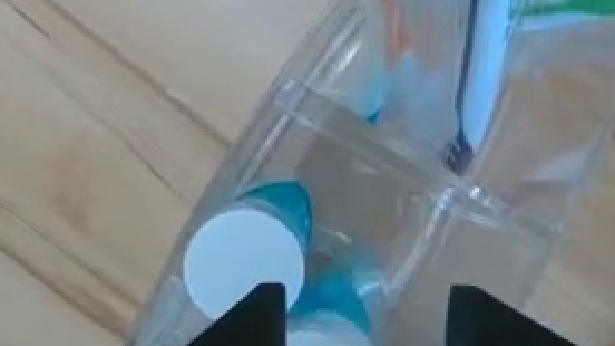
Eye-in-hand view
Estimate the distance from the camera to the white cap at x=250, y=260.
[A] 0.135 m
[B] 0.268 m
[A]
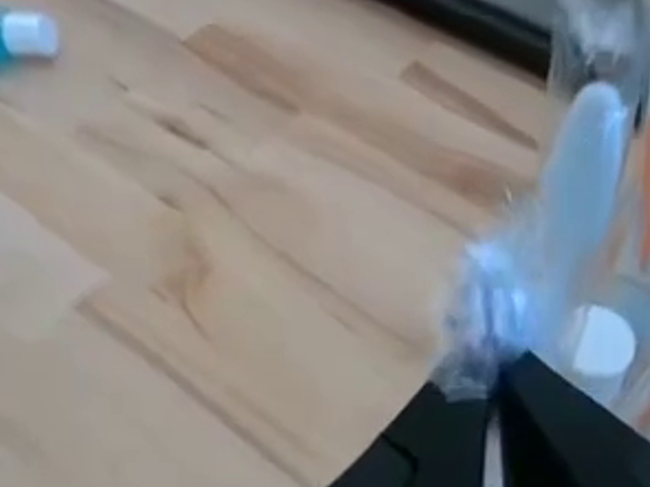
Estimate the distance from the camera to the surface at x=241, y=437.
[A] 0.283 m
[B] 0.083 m
[C] 0.153 m
[A]
